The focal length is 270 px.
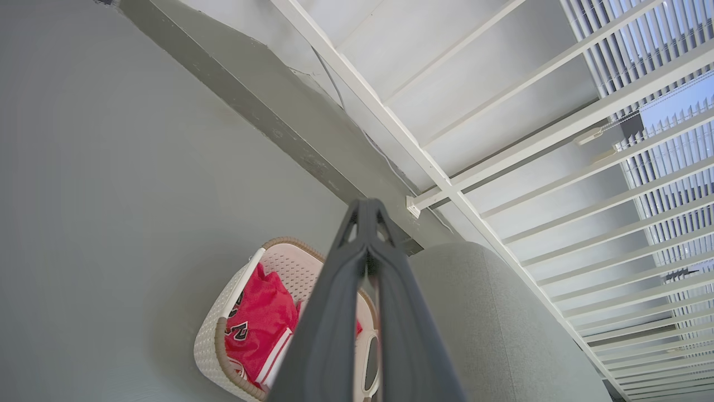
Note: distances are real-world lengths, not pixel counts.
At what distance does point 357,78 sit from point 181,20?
432 millimetres

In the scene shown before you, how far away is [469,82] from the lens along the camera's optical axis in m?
0.964

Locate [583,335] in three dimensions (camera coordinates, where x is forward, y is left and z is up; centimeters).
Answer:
(141.5, -122.3, -76.9)

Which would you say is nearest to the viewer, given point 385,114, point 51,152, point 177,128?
point 51,152

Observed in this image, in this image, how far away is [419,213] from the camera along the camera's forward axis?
1057mm

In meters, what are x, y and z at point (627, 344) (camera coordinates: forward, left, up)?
(1.345, -1.421, -0.796)

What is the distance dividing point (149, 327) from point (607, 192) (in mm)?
1418

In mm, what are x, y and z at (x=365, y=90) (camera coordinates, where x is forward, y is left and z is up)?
(769, -27, 287)

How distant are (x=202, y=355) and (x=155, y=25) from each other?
67.8 cm

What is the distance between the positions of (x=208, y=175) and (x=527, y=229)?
3.762 feet

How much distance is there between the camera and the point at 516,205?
996 millimetres

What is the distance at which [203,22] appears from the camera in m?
0.655

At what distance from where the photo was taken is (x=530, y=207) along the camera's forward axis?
111.7 cm

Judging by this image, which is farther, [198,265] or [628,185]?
[628,185]

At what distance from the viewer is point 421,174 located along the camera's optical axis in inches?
46.53

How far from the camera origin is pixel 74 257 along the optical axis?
13.95 inches

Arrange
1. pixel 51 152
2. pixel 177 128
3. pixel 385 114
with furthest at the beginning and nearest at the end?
pixel 385 114, pixel 177 128, pixel 51 152

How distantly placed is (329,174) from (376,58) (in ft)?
1.513

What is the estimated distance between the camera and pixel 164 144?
1.711ft

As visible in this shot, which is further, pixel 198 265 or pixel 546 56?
pixel 546 56

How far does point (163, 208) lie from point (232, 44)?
47.5 cm

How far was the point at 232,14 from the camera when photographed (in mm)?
703

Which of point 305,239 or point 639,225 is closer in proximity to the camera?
point 305,239
